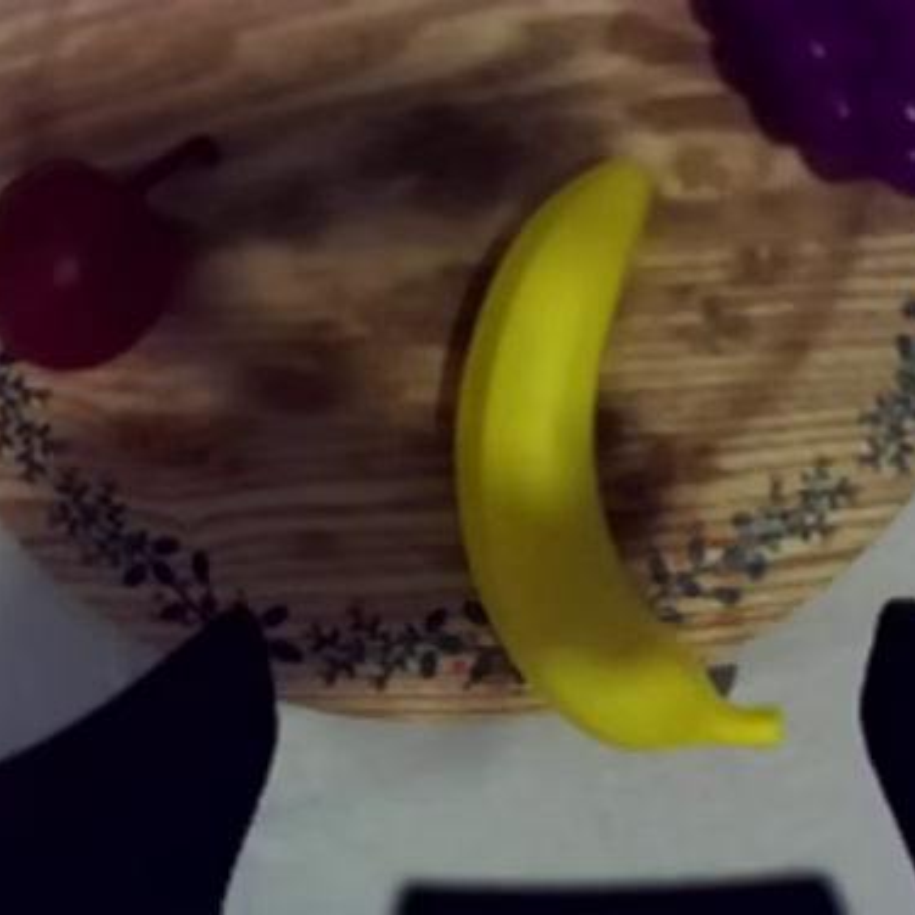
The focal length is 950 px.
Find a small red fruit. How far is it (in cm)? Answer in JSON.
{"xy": [71, 256], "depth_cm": 18.4}
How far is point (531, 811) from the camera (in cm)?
27.9
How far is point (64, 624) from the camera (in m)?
0.249
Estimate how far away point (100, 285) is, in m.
0.190
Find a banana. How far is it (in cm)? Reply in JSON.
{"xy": [560, 463], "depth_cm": 21.9}
